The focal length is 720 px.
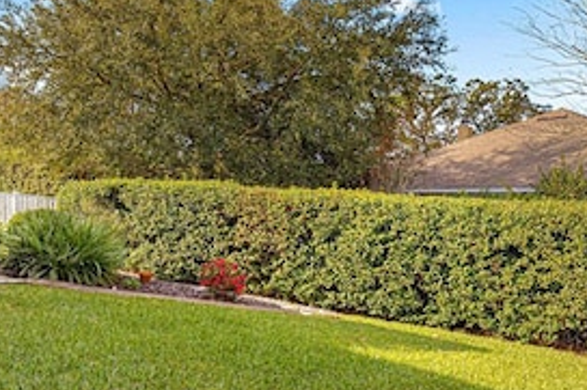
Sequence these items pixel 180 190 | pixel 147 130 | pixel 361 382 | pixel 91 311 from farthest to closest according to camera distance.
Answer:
pixel 147 130 > pixel 180 190 > pixel 91 311 > pixel 361 382

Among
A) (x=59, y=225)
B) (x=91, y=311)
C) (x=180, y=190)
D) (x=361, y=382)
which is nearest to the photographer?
(x=361, y=382)

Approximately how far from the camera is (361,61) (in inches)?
702

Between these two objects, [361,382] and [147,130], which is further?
[147,130]

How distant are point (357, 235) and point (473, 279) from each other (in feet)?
6.30

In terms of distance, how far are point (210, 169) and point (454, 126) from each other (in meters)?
17.3

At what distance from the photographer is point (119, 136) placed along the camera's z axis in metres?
17.2

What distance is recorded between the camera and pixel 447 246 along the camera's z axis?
9.59m

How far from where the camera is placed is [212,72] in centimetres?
1757

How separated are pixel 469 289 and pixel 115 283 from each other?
513 cm

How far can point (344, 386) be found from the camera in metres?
5.37

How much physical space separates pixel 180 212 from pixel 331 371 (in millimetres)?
7422

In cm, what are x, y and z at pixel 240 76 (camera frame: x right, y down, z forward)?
(-131, -292, 1758)

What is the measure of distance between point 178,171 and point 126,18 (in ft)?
12.8

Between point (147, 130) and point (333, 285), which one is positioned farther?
point (147, 130)

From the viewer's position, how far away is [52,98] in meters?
17.9

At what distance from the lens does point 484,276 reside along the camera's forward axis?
925 cm

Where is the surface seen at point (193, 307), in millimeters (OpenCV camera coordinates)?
(-1218, 1353, 8624)

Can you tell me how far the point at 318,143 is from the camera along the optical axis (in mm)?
17933

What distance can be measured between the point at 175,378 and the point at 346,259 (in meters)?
5.98

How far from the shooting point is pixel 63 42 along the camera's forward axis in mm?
17403

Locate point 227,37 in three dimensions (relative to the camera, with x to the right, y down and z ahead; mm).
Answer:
(-1591, -3782, 17142)
